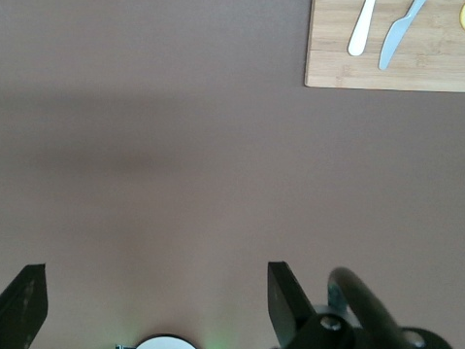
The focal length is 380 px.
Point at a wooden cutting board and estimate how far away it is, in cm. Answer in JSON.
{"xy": [437, 57], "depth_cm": 56.2}
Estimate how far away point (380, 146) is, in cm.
60.5
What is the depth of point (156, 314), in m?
0.698
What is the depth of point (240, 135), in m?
0.613
